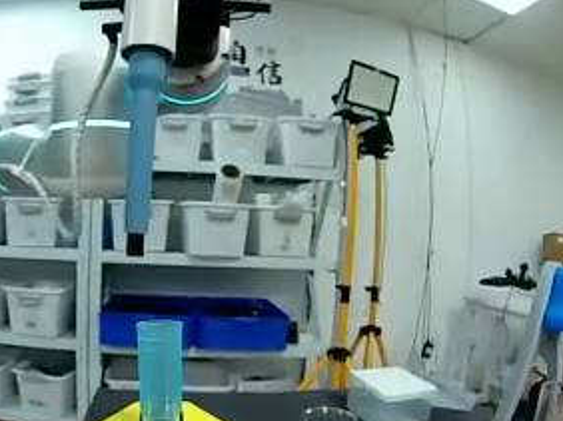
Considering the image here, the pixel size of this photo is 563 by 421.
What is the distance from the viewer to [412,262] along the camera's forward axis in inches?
104.94

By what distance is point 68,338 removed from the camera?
1666 mm

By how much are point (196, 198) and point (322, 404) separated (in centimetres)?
166.8

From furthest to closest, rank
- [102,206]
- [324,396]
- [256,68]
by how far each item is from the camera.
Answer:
[256,68] > [102,206] > [324,396]

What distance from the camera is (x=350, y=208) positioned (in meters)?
1.892

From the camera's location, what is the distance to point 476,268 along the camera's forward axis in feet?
9.239

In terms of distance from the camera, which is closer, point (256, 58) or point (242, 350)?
point (242, 350)

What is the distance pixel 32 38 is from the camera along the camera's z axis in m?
2.174

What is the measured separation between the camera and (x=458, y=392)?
650 mm

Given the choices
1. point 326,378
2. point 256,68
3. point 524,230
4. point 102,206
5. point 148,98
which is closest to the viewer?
point 148,98

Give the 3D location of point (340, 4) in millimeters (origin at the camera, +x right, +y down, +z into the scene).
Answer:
(481, -1401, 2660)

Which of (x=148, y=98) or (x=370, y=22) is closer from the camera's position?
(x=148, y=98)

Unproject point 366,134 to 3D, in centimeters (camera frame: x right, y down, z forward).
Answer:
(45.8, -39.6, 217.4)

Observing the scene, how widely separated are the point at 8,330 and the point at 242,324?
1.125m

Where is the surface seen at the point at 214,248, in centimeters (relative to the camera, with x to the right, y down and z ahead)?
(-28.9, 16.3, 180.5)

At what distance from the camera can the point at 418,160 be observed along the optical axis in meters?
2.741

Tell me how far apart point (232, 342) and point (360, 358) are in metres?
0.940

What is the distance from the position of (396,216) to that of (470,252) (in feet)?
2.254

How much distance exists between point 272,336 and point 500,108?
8.505 ft

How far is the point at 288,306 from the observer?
246.7cm

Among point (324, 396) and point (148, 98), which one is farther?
point (324, 396)

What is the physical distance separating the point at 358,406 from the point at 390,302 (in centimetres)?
206.2

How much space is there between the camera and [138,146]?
0.167 m
